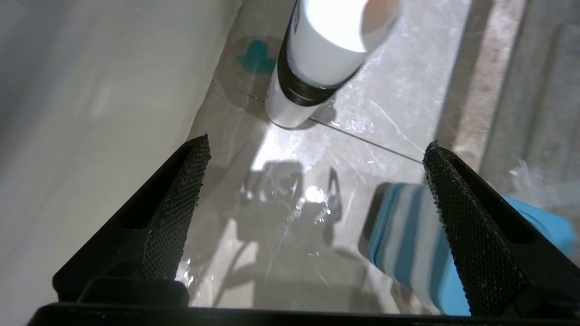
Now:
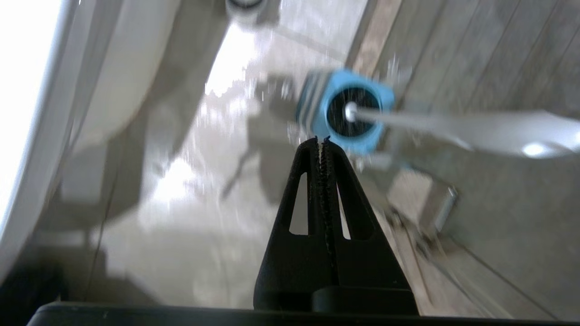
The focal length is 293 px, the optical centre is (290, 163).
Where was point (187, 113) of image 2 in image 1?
[202, 247]
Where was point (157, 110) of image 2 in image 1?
hidden
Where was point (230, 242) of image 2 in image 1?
out of view
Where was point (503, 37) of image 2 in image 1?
out of view
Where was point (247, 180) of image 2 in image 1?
out of view
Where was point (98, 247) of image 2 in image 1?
out of view
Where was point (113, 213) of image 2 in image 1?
out of view
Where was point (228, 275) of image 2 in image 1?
out of view
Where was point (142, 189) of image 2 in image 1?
out of view
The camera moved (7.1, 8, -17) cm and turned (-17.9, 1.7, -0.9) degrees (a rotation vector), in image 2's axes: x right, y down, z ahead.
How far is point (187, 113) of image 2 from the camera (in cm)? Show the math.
Match in image 1: (202, 247)
Lens distortion: small
With the camera's turn undone = (202, 247) rotated by (17.9, -1.7, 0.9) degrees = (195, 152)
Disparity in y = 152 - 113 = 39 px
Pixels from centre = 152 - 163 = -11 px
Depth = (focal length · move down - pixels from centre · move ahead) / disparity = (293 · 8 - (-11) · (-17)) / 39 = (2344 - 187) / 39 = 2157 / 39 = 55.3 cm
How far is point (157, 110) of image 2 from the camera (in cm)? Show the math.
Match in image 1: hidden, so can't triangulate
Estimated depth ≈ 53.2 cm
